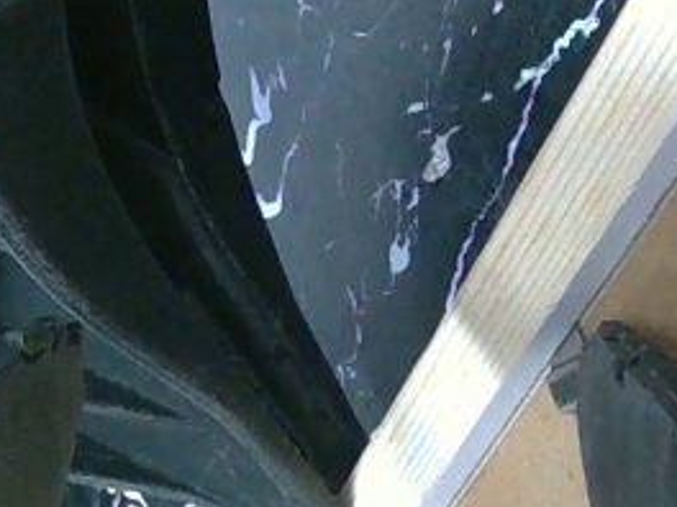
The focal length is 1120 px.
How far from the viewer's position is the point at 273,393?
18.6cm

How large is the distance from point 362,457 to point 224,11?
113 mm

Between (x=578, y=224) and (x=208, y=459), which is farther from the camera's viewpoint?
(x=208, y=459)

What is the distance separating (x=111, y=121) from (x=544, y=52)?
0.219 ft

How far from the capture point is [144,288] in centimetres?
16.4

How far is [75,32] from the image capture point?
15.6cm

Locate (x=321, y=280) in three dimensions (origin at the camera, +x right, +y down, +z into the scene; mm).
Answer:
(-3, 5, 233)

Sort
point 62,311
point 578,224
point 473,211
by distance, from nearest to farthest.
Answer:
point 578,224 < point 62,311 < point 473,211

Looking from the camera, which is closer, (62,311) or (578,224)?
(578,224)

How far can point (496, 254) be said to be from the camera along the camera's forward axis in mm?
158

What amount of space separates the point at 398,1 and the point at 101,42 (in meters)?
0.064

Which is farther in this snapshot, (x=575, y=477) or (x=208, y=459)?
(x=208, y=459)

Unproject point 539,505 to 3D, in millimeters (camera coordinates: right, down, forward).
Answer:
(30, 38, 167)

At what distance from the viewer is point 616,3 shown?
15.8 cm

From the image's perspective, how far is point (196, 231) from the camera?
6.76 inches

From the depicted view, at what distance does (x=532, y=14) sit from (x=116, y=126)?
6.6cm

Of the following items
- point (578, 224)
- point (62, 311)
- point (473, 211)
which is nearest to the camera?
point (578, 224)

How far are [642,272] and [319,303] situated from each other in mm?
99

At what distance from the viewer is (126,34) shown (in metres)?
0.153

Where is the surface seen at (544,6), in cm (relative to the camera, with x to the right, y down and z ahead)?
(3.2, -3.8, 16.9)

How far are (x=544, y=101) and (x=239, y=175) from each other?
5.0 centimetres

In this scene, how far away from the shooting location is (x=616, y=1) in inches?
6.20

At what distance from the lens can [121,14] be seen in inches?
5.94
